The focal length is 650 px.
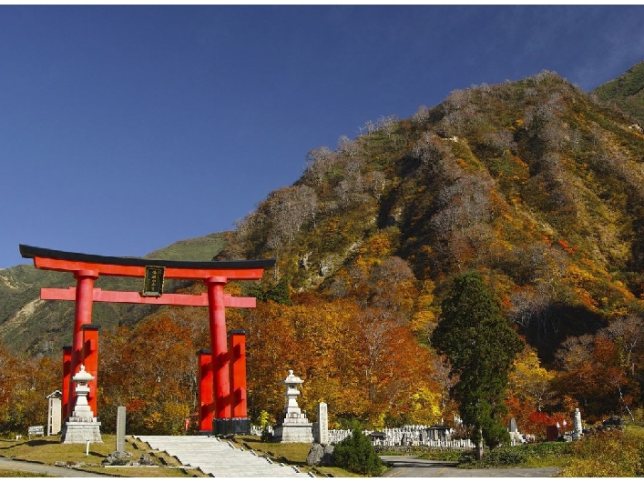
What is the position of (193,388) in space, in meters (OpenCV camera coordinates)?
(-8.96, 10.33, 45.12)

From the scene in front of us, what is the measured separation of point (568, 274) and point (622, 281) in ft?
30.8

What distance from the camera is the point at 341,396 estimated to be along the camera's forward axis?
123 feet

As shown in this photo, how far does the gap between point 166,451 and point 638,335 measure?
42421 mm

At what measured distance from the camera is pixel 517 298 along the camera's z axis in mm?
65242

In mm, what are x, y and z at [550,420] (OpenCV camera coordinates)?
(14889, 11721, 42040)

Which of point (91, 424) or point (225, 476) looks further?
point (91, 424)

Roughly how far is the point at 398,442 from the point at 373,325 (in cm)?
1462

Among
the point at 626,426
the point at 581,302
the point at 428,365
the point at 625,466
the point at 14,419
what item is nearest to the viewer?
the point at 625,466

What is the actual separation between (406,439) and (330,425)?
5.31 metres

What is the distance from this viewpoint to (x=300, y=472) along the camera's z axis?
21064 millimetres

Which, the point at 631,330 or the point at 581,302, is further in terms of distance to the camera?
the point at 581,302

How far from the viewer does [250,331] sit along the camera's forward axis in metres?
47.5

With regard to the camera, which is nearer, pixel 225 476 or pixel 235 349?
pixel 225 476

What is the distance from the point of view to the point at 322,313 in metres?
47.3

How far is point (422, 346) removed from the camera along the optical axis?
57.1 meters

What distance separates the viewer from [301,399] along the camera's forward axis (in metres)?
36.7

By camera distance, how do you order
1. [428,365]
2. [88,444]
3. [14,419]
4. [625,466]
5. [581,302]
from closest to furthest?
[625,466]
[88,444]
[14,419]
[428,365]
[581,302]

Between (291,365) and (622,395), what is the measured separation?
24.7 m

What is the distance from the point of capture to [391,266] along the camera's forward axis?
76.3 metres

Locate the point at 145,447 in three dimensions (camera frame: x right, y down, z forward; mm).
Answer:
(-6659, 7812, 24382)

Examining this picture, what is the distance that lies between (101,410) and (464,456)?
2457 cm

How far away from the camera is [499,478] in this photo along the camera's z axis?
20.6 metres
